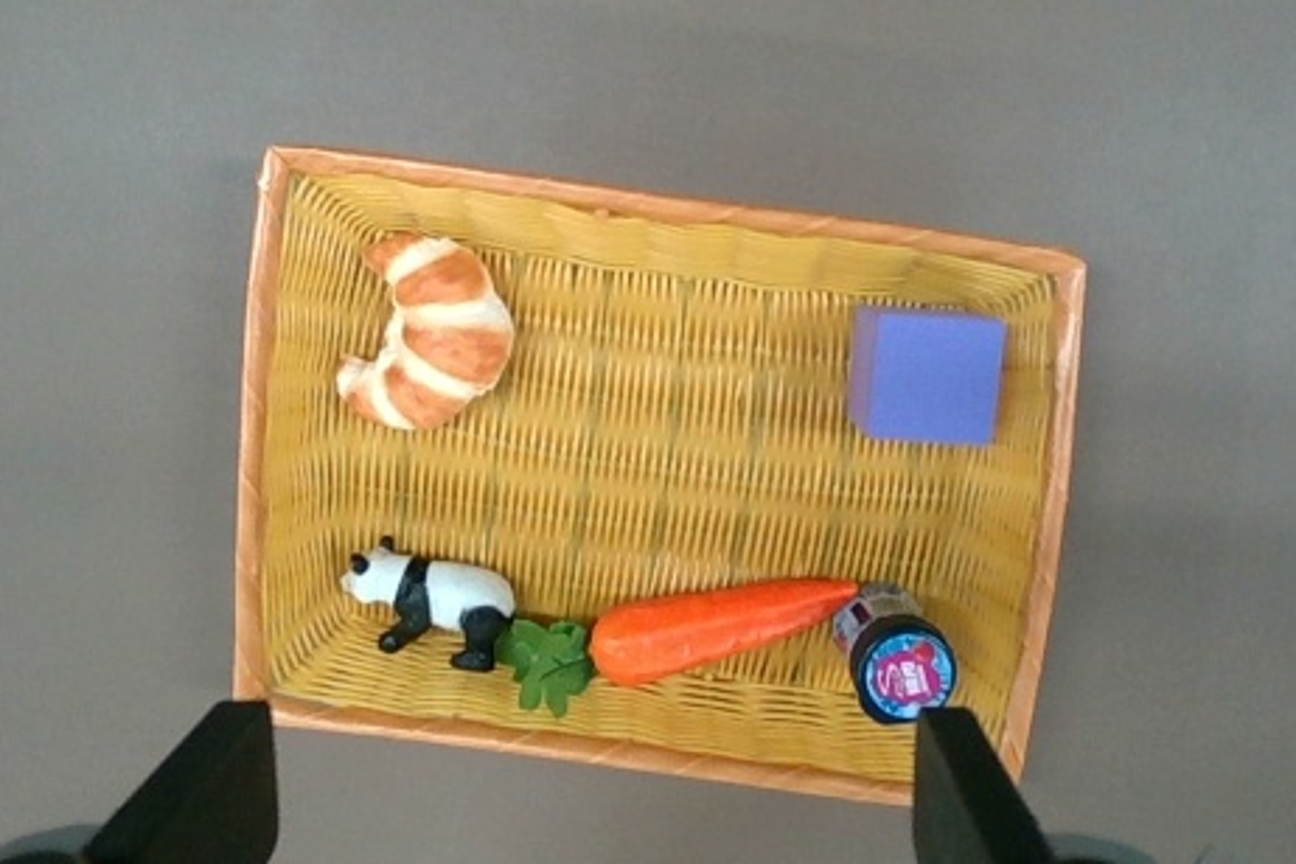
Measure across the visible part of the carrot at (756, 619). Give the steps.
True size ≈ 13.9 cm
Edges: (590, 652), (849, 601)
Apparent size = √((849 − 590)² + (652 − 601)²) = 264 px
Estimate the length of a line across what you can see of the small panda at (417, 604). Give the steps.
True size ≈ 8.6 cm
Edges: (342, 579), (499, 632)
Apparent size = √((499 − 342)² + (632 − 579)²) = 166 px
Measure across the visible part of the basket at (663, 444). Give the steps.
True size ≈ 39.9 cm
Edges: (241, 427), (1059, 535)
Apparent size = √((1059 − 241)² + (535 − 427)²) = 825 px
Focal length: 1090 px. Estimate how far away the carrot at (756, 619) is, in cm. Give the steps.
Distance from the camera = focal length × true size / apparent size = 1090 × 13.9 / 264 = 57.4 cm
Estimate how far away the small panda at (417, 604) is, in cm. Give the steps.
Distance from the camera = focal length × true size / apparent size = 1090 × 8.6 / 166 = 56.5 cm
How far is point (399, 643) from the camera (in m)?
0.571
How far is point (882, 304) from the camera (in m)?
0.578
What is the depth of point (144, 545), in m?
0.597
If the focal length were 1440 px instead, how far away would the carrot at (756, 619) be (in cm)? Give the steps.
Distance from the camera = focal length × true size / apparent size = 1440 × 13.9 / 264 = 75.8 cm
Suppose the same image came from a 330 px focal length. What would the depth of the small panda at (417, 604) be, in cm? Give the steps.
Distance from the camera = focal length × true size / apparent size = 330 × 8.6 / 166 = 17.1 cm
